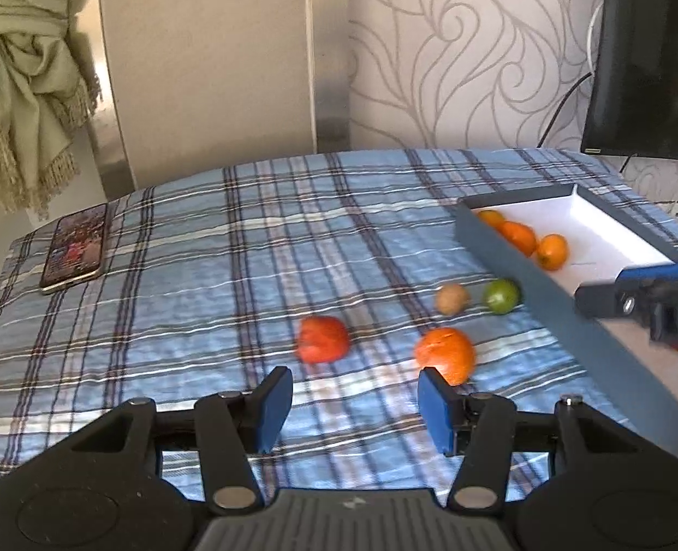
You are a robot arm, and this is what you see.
camera proximity point [245, 207] vs point [558, 371] ... point [558, 371]
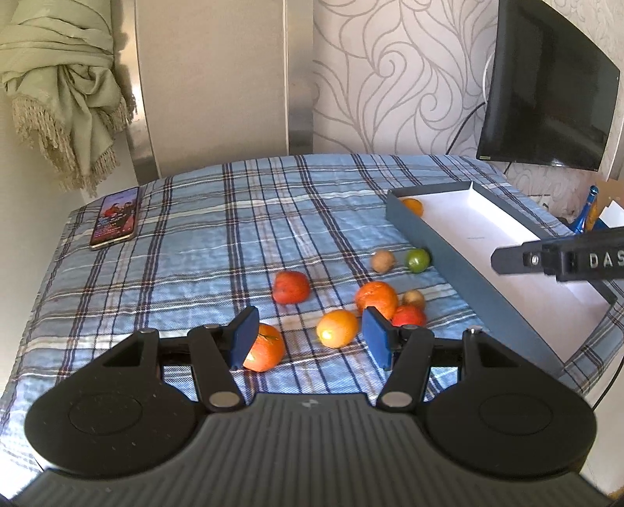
camera proximity point [137, 148] vs point [400, 334] ... point [400, 334]
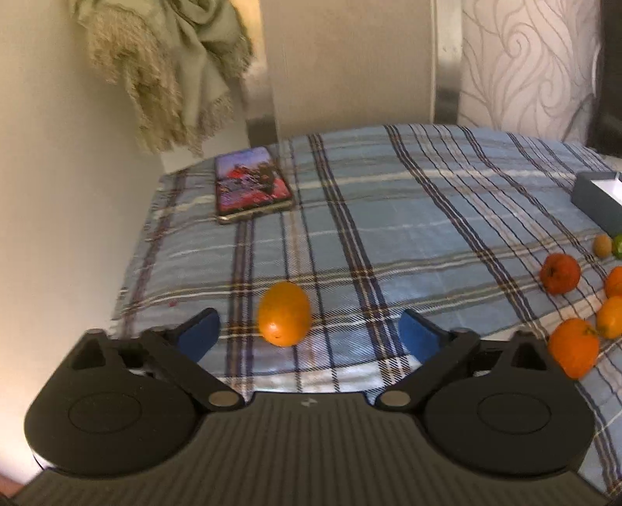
camera proximity point [259, 353] vs point [411, 203] ... point [259, 353]
